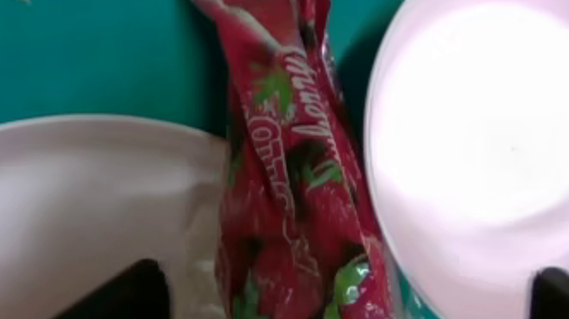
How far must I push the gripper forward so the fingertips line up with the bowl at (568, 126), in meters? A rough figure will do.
0.10 meters
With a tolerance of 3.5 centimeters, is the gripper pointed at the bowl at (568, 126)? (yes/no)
no
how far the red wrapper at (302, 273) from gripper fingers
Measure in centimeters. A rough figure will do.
1 centimeter
